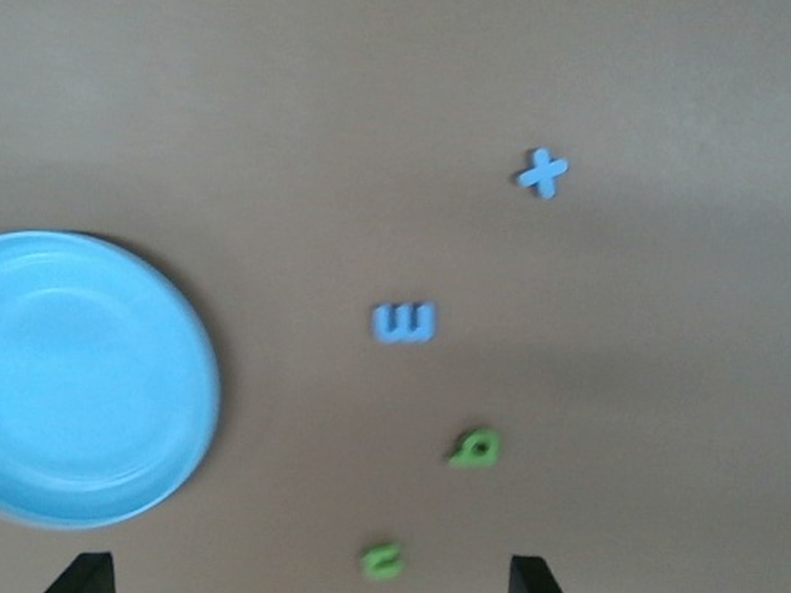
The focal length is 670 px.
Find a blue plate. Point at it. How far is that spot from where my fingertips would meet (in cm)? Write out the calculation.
Where the fingertips would meet: pixel (311, 592), depth ≈ 16.4 cm
Blue plate: pixel (56, 371), depth ≈ 43.9 cm
Ahead = object depth - fingertip depth = 43.9 - 16.4 = 27.5 cm
Right of the fingertips ≈ -18.6 cm
Down from the fingertips ≈ -4.2 cm
Straight-line distance = √(ahead² + right² + down²) = √(27.5² + (-18.6)² + (-4.2)²) = 33.5 cm
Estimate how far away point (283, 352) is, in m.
0.45
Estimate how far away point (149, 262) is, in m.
0.43
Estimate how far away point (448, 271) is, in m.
0.43
